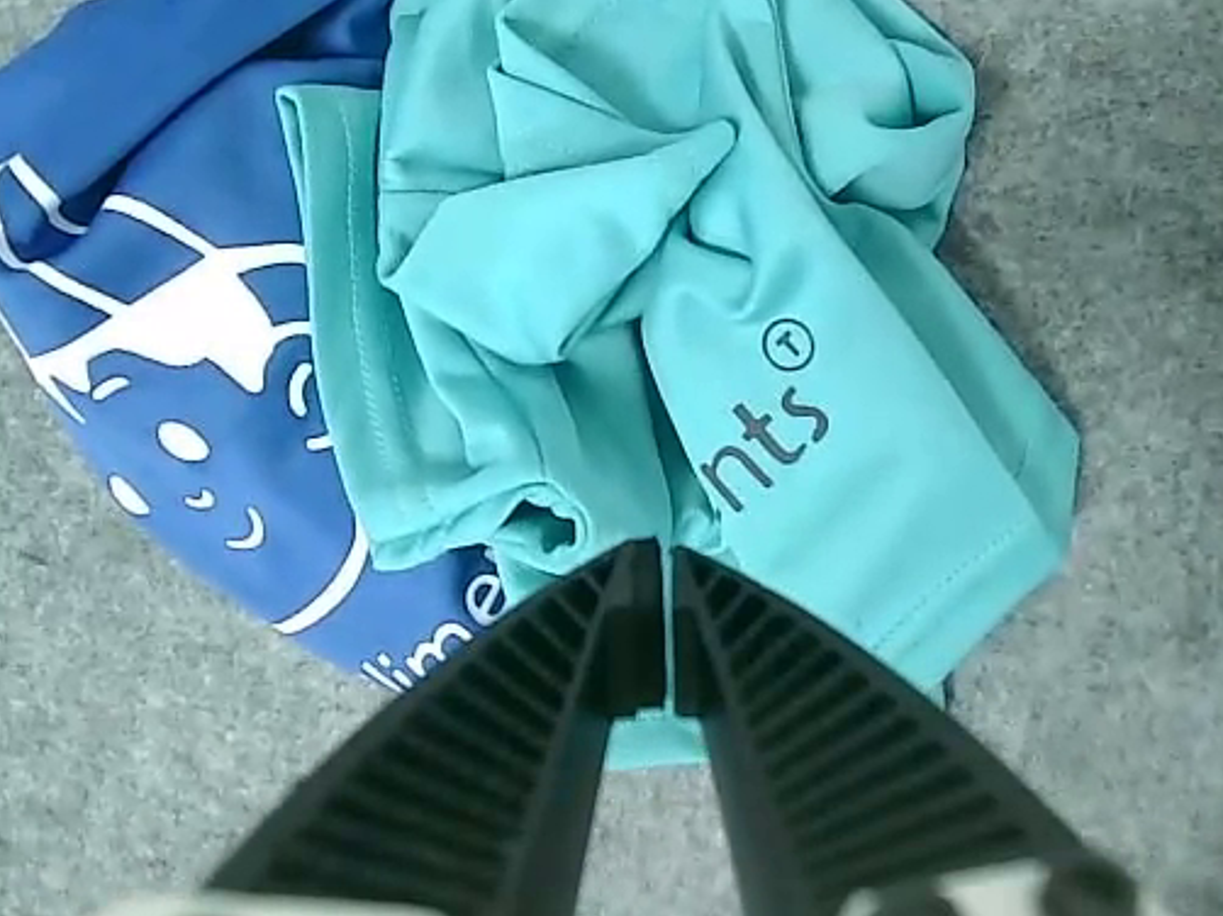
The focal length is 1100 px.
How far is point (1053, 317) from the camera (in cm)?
25.9
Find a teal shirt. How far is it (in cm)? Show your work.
Pixel: (637, 295)
Edge pixels: (316, 359), (959, 177)
Apparent size = sqrt((959 - 316)^2 + (359 - 177)^2) = 668 px
True size ≈ 15.0 cm
Distance from the camera = focal length * true size / apparent size = 1100 * 15.0 / 668 = 24.7 cm
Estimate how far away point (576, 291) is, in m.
0.227
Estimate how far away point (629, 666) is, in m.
0.118
